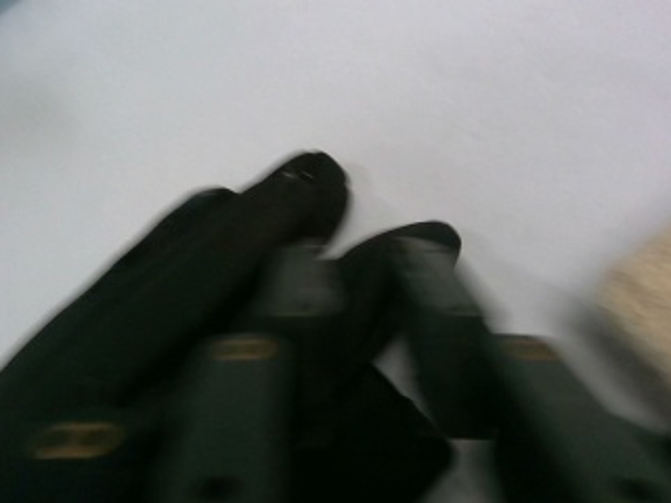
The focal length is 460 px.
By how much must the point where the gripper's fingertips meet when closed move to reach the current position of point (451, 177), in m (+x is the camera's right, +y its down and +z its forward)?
(0.029, -0.028, 0.022)

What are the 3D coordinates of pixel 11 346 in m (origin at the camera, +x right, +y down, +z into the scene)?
(-0.104, 0.031, 0.142)

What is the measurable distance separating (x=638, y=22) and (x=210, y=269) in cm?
15.0

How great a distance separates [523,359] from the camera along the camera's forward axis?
0.066 m

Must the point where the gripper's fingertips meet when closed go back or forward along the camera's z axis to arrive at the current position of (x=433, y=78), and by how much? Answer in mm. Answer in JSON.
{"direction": "forward", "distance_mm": 38}

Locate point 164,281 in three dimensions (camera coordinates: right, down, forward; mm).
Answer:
(-36, 6, 94)

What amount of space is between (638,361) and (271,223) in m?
0.088

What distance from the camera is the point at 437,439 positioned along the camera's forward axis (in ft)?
0.274

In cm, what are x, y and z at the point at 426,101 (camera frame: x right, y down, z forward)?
(2.9, -4.8, 14.8)

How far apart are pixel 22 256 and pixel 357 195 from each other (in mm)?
121

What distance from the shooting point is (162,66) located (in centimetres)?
18.2

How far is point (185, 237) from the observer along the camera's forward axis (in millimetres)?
107

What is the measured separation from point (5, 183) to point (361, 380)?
16.7 cm

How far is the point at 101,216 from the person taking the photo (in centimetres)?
15.6

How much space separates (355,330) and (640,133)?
10.0cm

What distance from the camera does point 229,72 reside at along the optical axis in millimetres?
172

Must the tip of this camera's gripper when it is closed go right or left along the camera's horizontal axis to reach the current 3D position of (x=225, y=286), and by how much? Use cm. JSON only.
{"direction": "left", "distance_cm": 2.8}

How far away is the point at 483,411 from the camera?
0.236 feet

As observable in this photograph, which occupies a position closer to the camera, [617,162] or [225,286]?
[225,286]

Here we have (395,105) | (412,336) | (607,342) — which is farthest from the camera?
(395,105)

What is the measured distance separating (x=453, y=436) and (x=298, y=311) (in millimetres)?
33

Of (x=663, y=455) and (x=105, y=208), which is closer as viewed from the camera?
(x=663, y=455)

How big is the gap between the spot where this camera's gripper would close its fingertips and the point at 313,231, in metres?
0.015

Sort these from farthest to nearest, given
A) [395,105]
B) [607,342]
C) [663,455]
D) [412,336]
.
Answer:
[395,105] → [607,342] → [412,336] → [663,455]

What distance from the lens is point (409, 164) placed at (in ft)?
0.456

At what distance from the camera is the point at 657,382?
101 millimetres

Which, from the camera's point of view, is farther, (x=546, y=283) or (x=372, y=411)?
(x=546, y=283)
